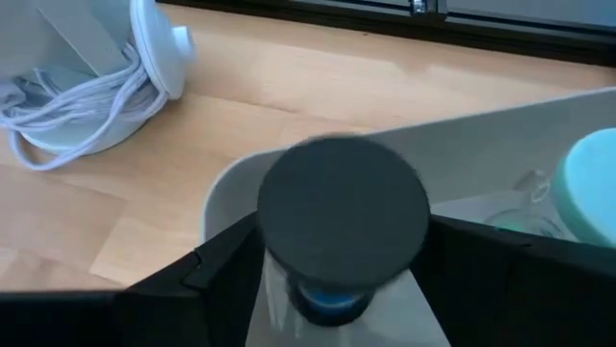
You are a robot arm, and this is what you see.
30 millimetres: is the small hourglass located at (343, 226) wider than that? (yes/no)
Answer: yes
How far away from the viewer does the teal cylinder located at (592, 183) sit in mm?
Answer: 86
